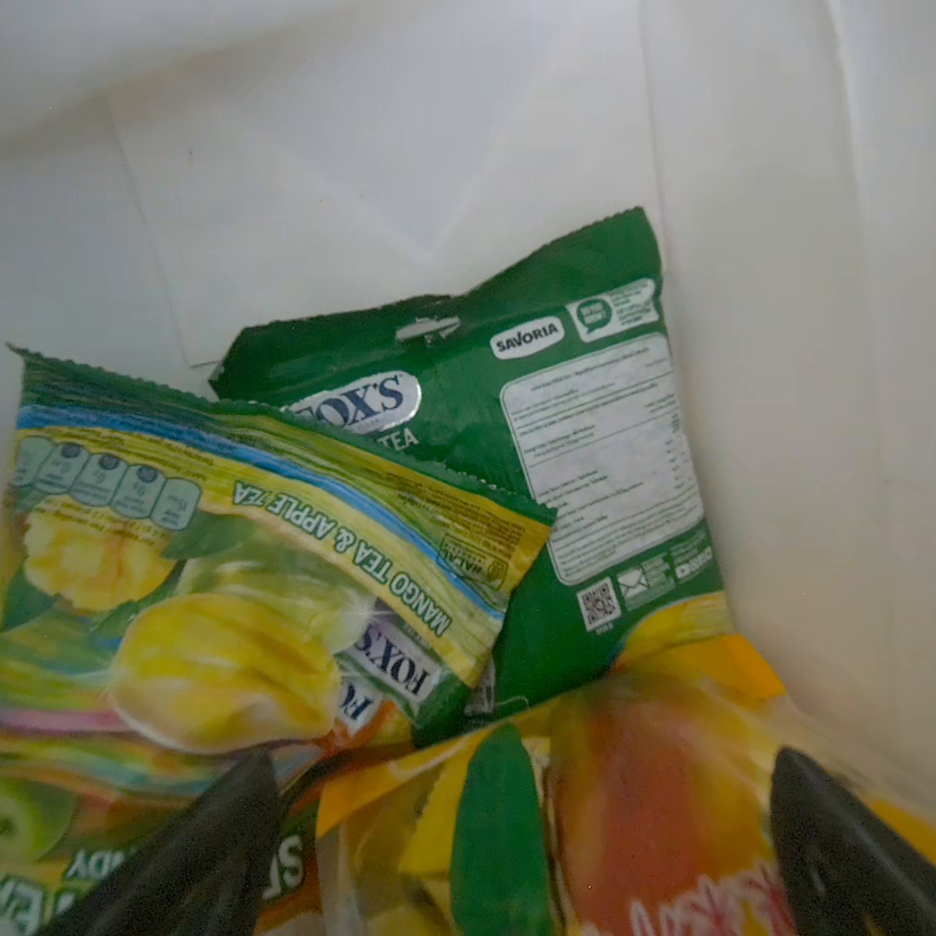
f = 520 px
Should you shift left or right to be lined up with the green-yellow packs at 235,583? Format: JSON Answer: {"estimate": "left"}
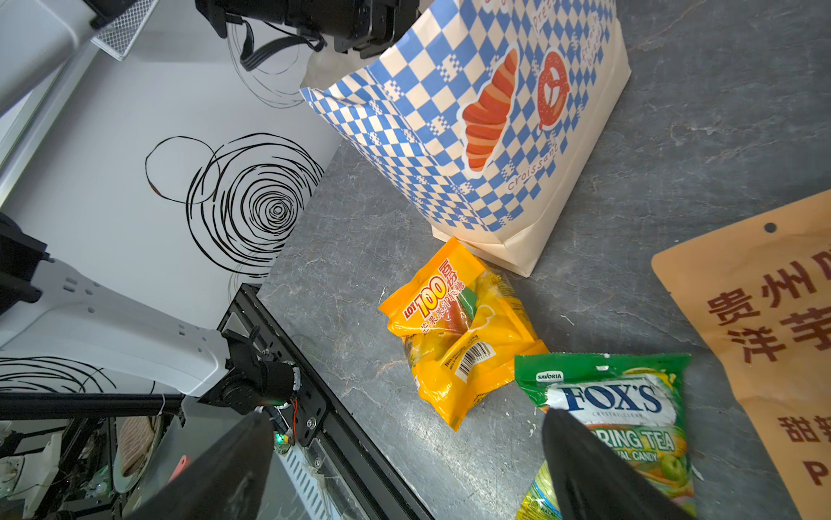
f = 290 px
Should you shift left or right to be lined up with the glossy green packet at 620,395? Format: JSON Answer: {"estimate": "right"}
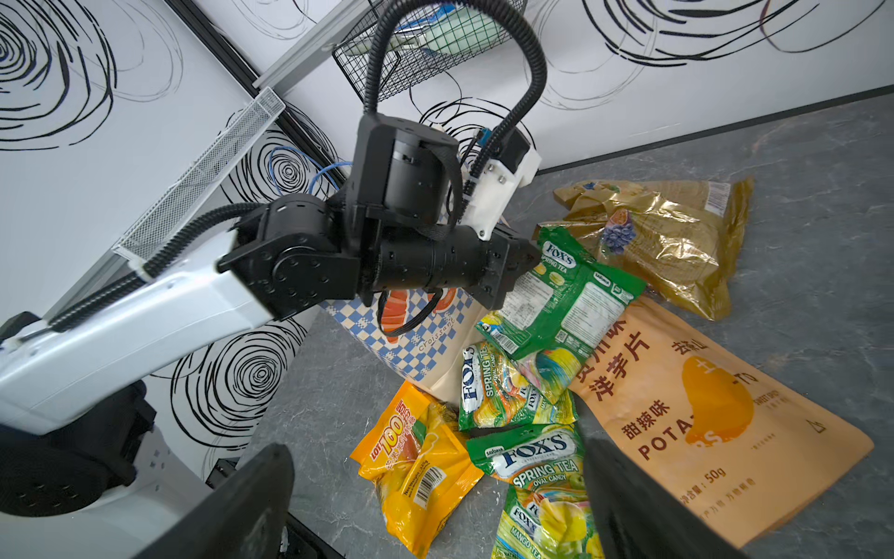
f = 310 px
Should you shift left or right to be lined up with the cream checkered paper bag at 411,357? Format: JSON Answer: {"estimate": "left"}
